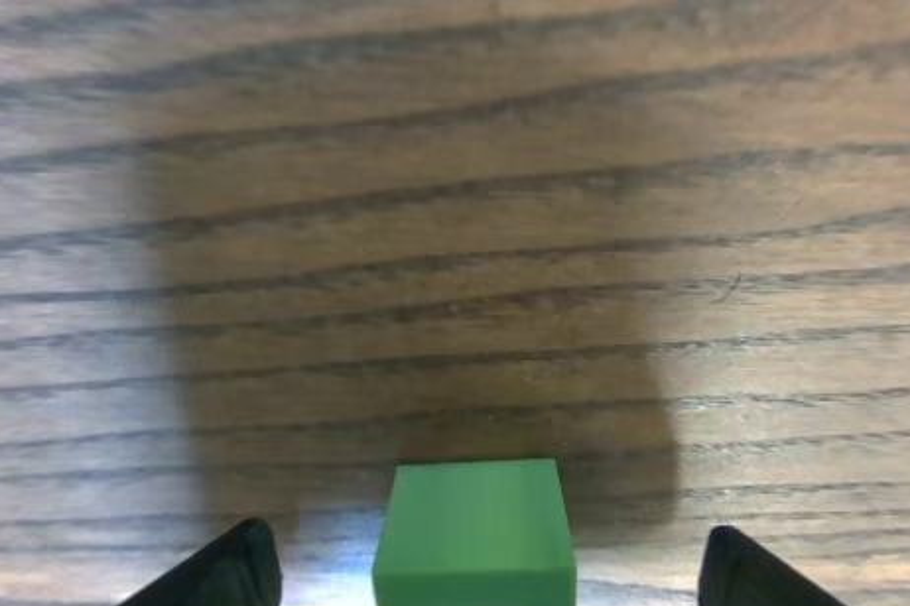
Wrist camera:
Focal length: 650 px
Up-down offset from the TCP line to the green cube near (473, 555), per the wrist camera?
Up 0.5 in

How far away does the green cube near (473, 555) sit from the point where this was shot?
About 3.3 in

